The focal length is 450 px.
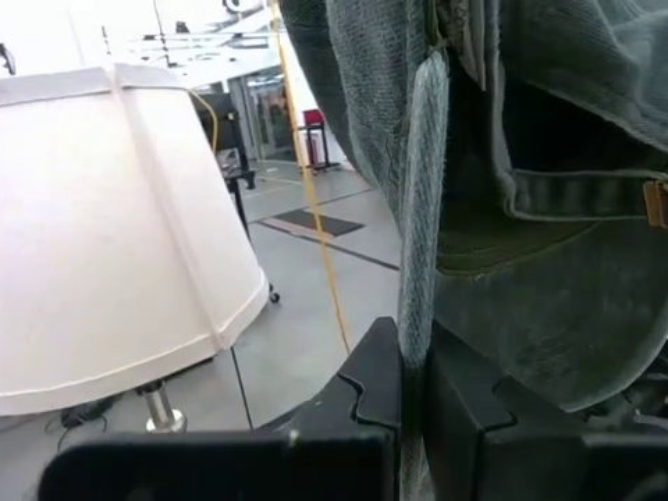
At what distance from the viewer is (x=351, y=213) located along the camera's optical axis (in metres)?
5.351

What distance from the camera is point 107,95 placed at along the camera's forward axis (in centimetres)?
29.5

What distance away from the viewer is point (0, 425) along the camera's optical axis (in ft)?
7.548

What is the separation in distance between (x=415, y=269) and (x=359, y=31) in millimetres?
52

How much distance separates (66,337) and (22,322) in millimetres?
28

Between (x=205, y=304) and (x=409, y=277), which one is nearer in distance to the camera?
(x=409, y=277)

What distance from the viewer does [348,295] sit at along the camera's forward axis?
11.010 feet

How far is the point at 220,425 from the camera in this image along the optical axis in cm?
215.7

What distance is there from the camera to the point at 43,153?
28.6 centimetres

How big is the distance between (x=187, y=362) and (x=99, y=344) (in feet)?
0.189

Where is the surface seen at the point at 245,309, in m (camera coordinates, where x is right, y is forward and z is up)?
(-0.071, 0.372, -0.048)

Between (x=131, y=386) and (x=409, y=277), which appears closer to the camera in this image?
(x=409, y=277)

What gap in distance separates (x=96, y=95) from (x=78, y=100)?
11mm

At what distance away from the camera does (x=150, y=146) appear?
31.3 cm

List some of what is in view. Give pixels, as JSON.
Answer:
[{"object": "hat", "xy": [568, 167]}]

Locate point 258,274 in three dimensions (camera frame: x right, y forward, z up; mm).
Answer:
(-68, 412, -22)

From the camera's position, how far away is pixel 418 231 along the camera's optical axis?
0.081 meters

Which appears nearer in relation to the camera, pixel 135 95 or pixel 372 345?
pixel 372 345
